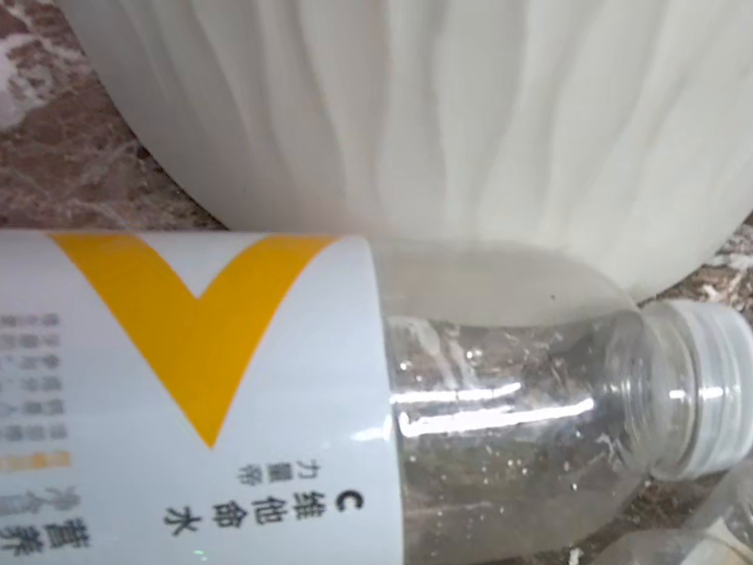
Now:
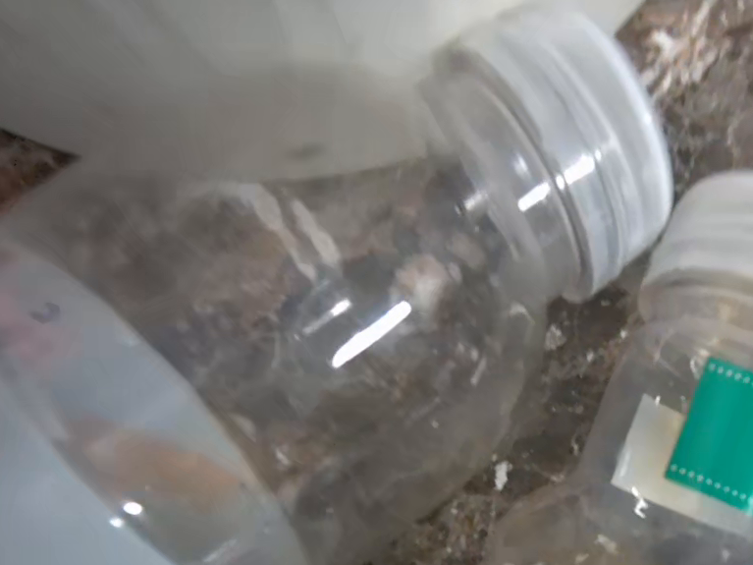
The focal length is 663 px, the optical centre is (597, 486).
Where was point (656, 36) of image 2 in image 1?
[706, 287]
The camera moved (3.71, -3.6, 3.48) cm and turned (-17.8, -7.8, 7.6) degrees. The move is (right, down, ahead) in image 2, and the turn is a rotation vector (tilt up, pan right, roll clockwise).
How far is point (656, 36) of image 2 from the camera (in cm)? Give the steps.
Match in image 1: (706, 287)
Lens distortion: small, but non-square pixels can throw off triangulation
Estimated depth: about 14.6 cm
